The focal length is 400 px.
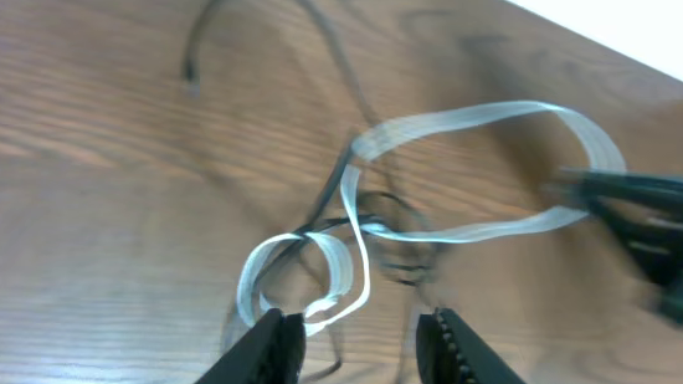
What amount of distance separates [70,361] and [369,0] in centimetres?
49.1

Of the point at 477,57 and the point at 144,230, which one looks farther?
the point at 477,57

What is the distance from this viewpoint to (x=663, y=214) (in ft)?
0.805

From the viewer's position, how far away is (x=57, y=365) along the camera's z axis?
33.3 cm

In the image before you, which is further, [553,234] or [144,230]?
[553,234]

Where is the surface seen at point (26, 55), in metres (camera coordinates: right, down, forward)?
(-0.268, -0.117, 0.354)

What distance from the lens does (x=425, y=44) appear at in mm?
539

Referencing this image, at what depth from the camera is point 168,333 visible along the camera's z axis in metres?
0.367

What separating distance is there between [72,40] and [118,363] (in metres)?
0.286

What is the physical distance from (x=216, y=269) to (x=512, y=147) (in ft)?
1.433

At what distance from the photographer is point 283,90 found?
44.5 cm

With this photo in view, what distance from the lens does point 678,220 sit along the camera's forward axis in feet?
0.778

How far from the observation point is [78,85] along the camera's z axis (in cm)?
36.6

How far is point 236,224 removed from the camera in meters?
0.404

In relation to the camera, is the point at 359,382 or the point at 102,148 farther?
the point at 359,382

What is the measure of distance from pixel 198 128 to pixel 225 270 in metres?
0.141

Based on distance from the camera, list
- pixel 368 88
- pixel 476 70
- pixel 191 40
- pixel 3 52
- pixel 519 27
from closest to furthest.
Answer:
pixel 3 52 < pixel 191 40 < pixel 368 88 < pixel 476 70 < pixel 519 27

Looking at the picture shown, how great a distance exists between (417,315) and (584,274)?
12.41 inches

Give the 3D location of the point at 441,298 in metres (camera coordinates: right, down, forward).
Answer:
(0.123, 0.131, 0.491)

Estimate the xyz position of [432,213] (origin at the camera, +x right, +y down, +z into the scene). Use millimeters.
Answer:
(115, 26, 504)

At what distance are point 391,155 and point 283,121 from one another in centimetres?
13.7

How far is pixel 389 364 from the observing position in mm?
451

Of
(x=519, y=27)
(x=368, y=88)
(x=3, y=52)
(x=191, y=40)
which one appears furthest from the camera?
(x=519, y=27)
